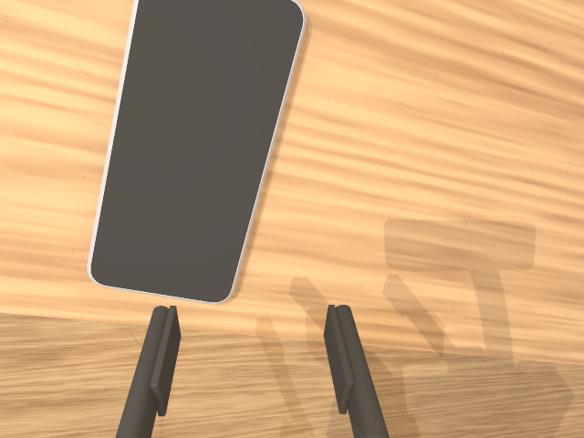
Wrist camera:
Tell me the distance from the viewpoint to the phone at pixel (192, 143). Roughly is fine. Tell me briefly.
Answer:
Estimated at 16 cm.
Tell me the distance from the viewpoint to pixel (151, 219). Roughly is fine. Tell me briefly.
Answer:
Estimated at 16 cm.
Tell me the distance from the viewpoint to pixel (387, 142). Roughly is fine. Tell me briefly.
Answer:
Estimated at 20 cm.
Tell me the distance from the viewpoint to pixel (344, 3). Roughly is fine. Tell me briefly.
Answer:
Estimated at 17 cm.
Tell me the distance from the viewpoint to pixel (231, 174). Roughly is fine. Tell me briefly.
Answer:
Estimated at 17 cm.
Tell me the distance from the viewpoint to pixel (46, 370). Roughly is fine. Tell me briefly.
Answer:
Estimated at 18 cm.
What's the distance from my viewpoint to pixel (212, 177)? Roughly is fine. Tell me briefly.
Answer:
Looks like 17 cm.
